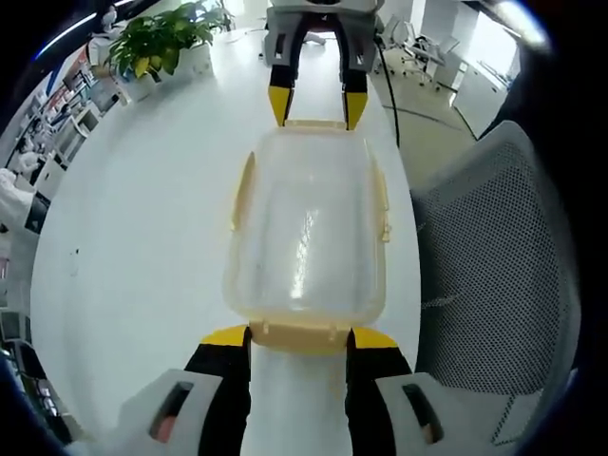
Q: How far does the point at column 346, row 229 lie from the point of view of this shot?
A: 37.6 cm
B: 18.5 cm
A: B
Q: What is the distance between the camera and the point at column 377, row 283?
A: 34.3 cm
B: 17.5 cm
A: B
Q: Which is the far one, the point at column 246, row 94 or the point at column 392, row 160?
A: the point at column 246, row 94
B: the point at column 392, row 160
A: A
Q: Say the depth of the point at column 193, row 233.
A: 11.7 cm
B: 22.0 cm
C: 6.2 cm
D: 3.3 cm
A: B
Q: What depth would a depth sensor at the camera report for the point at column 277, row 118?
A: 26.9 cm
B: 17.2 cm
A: B
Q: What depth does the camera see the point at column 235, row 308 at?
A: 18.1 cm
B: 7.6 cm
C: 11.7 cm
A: A
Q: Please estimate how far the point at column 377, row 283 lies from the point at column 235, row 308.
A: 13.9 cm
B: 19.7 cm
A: A
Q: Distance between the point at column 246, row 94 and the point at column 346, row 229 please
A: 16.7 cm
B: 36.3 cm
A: B
